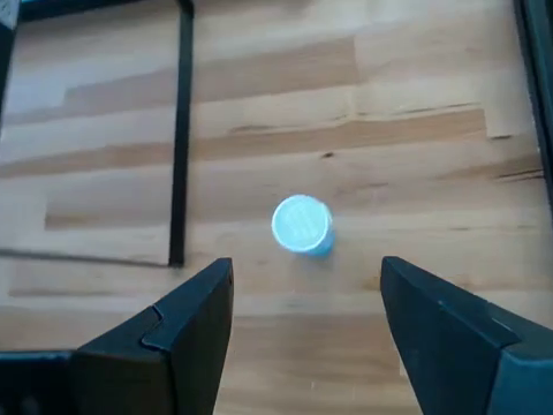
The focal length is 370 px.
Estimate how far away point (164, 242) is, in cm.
25.3
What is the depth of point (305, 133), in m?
0.251
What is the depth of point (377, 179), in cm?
23.6
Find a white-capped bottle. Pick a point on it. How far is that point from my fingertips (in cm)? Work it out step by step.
Where the fingertips would meet: pixel (314, 271), depth ~ 10.9 cm
White-capped bottle: pixel (303, 225), depth ~ 17.3 cm
Forward = object depth - fingertip depth = 17.3 - 10.9 = 6.4 cm
Right of the fingertips ~ 0.1 cm
Down from the fingertips ~ -1.0 cm
Distance = sqrt(forward**2 + right**2 + down**2) = sqrt(6.4**2 + 0.1**2 + (-1.0)**2) = 6.5 cm
